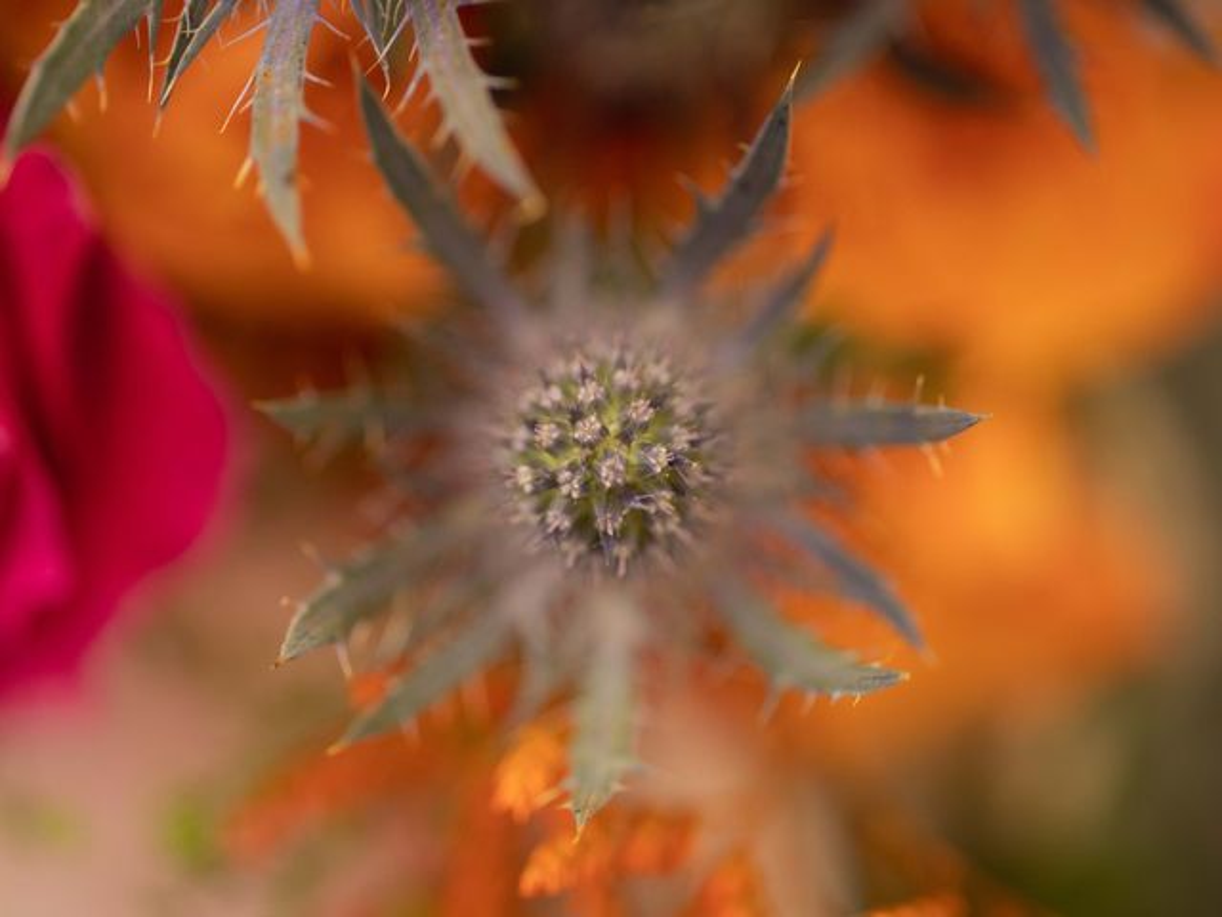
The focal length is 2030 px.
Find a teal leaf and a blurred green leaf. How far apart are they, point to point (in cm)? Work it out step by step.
Teal leaf: pixel (436, 213), depth ~ 14.0 cm
Blurred green leaf: pixel (734, 203), depth ~ 13.7 cm
Difference across the image ~ 2.0 cm
Depth difference = 14.0 - 13.7 = 0.3 cm
Total distance = sqrt(difference across the image**2 + depth difference**2) = sqrt(2.0**2 + 0.3**2) = 2.0 cm
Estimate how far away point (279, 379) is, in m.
0.180
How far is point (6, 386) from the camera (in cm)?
14.3
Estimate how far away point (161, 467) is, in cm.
15.5
